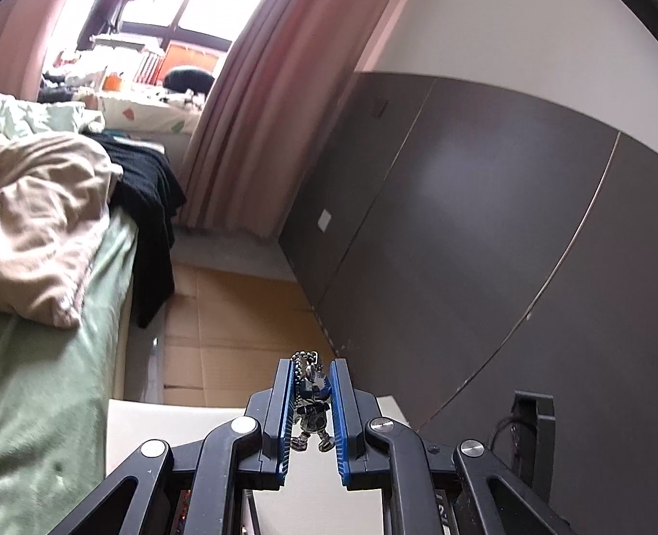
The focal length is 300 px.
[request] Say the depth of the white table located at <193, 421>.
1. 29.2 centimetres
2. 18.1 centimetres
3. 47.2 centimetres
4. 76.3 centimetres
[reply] 1
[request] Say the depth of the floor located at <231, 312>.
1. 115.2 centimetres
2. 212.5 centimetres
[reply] 1
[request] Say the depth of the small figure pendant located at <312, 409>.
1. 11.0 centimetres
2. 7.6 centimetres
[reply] 1
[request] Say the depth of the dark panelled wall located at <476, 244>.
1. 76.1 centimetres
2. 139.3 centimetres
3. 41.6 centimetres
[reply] 1
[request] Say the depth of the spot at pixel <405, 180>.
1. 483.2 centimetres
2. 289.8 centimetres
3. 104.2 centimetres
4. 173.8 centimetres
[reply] 3
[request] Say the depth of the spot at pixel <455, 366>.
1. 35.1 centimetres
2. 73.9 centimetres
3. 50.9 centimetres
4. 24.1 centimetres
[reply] 2
